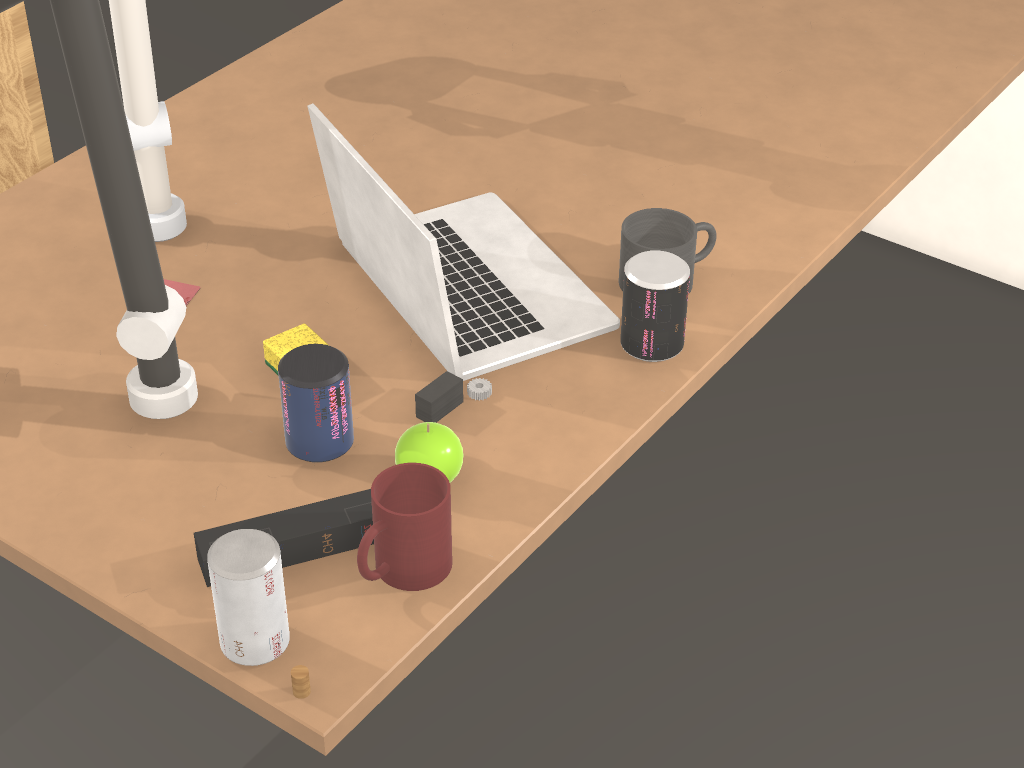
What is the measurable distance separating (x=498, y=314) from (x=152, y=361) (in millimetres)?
413

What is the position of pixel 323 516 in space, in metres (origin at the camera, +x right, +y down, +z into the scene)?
(-0.189, 0.133, 1.729)

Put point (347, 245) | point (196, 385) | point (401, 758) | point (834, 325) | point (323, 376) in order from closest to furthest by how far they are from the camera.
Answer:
point (323, 376), point (196, 385), point (347, 245), point (401, 758), point (834, 325)

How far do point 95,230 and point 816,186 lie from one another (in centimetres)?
93.8

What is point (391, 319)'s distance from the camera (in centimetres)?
204.9

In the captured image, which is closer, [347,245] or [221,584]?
[221,584]

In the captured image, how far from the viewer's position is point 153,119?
81.90 inches

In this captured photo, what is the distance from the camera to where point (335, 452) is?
1843 mm

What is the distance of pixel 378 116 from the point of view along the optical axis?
2419mm

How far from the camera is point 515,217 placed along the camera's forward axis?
2199mm

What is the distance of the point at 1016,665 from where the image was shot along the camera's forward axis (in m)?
2.480

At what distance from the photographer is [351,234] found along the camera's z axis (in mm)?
2104

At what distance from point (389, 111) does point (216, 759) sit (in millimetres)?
926

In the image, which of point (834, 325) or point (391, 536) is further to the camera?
point (834, 325)

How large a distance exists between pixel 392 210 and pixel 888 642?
1.080m

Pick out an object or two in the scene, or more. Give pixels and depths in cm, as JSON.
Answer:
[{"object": "can", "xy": [654, 305], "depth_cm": 193.2}, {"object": "cylinder", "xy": [300, 681], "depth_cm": 157.9}]

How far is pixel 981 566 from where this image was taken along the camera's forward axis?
2635 mm

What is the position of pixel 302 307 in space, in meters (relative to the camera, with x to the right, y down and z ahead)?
(-0.251, -0.092, 2.067)
